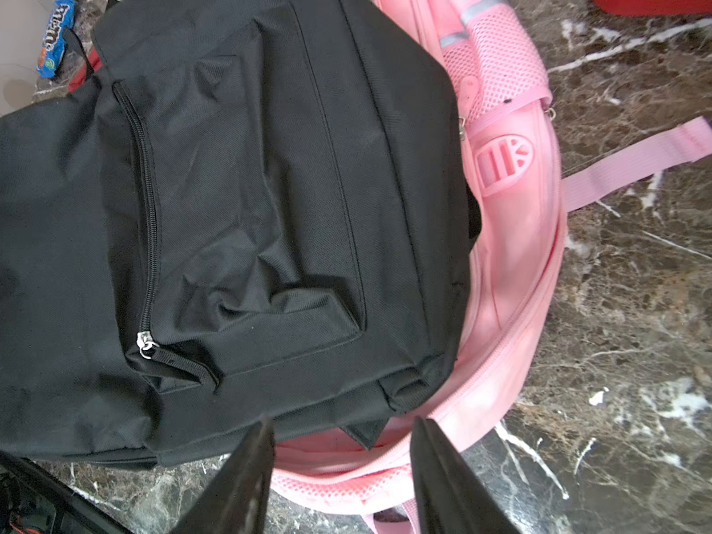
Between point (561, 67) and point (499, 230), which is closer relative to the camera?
point (499, 230)

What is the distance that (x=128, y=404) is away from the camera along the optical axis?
0.22m

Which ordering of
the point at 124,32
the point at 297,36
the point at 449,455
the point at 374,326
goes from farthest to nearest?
the point at 124,32, the point at 297,36, the point at 374,326, the point at 449,455

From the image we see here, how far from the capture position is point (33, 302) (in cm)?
24.9

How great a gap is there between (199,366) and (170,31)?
0.810ft

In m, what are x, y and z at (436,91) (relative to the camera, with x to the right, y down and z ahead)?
(0.052, -0.106, 0.195)

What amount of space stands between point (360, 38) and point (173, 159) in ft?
0.55

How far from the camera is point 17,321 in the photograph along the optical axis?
0.25 m

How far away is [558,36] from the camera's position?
0.27m

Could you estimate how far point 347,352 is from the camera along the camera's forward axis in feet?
0.60

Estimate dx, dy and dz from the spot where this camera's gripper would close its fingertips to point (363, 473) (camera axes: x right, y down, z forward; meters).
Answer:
(0.009, 0.073, 0.096)

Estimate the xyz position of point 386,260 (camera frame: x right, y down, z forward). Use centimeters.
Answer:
(1.8, -0.3, 18.1)

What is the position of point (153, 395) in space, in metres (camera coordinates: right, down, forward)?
(-0.155, 0.092, 0.222)

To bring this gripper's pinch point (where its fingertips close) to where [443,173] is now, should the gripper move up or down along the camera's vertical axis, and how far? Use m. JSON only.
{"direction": "up", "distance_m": 0.103}

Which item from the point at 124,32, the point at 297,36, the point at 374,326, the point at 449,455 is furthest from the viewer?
the point at 124,32

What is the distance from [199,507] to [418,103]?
0.21 meters

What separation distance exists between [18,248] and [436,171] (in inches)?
14.34

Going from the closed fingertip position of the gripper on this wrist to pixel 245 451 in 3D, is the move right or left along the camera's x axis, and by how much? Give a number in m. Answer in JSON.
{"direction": "left", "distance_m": 0.025}

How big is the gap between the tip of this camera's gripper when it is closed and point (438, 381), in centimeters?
10.0

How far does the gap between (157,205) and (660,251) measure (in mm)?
379

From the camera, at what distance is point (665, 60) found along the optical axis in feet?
0.79

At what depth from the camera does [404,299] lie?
6.93 inches

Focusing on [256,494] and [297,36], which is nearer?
[256,494]

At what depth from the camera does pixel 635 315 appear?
224 millimetres

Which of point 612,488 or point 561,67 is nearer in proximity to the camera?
point 612,488

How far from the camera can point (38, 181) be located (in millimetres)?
257

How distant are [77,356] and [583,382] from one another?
39.8 centimetres
